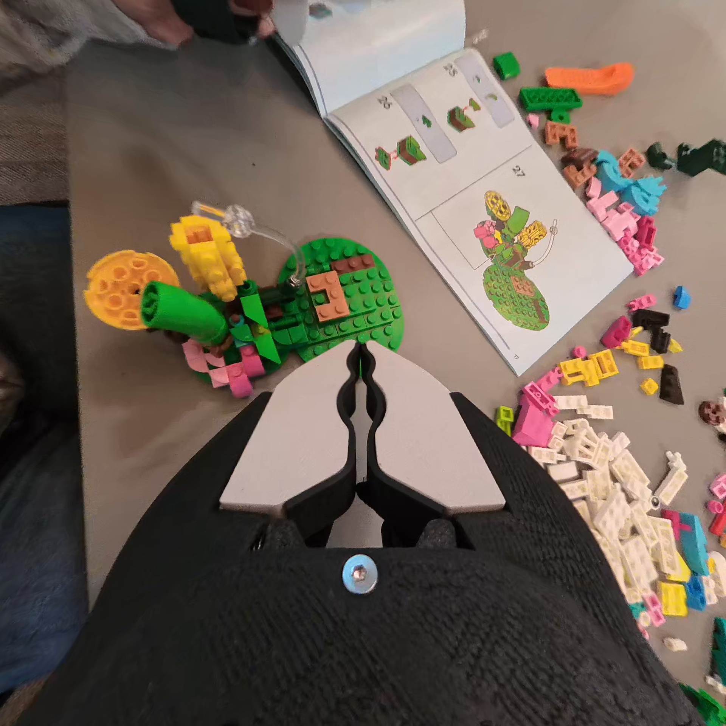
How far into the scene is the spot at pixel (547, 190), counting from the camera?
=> 21.0 cm
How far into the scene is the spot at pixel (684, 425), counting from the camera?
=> 20.2 cm
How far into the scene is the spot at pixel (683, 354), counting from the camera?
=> 21.2 cm
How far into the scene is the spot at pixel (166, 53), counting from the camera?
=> 17.1 cm
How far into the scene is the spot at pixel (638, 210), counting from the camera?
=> 21.9 cm
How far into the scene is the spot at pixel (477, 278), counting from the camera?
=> 18.8 cm
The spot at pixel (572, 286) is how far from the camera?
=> 20.1 cm
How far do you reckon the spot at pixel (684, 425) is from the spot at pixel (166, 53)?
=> 39.0 cm
